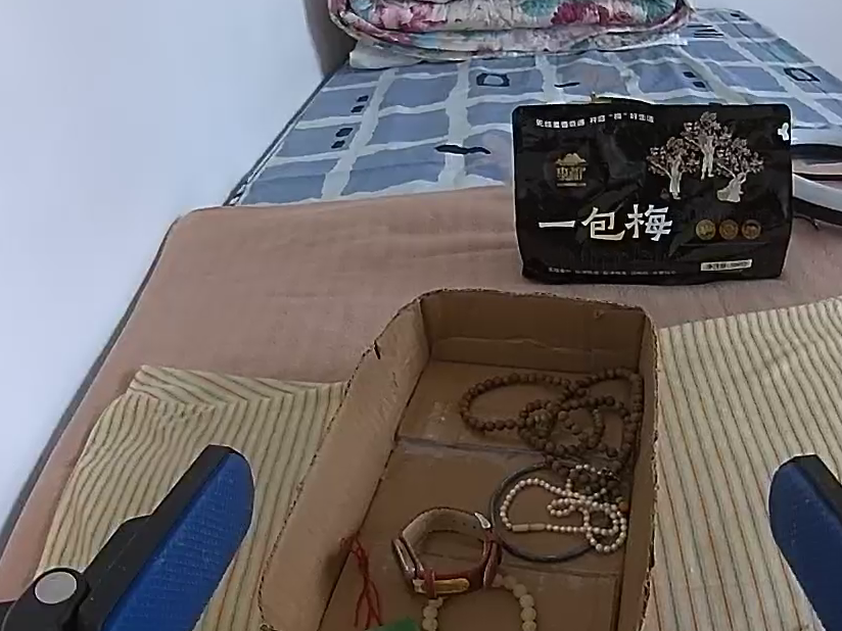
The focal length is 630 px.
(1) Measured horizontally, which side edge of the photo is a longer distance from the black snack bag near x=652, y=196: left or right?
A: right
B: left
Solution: B: left
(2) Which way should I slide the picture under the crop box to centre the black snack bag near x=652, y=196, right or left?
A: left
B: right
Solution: A: left
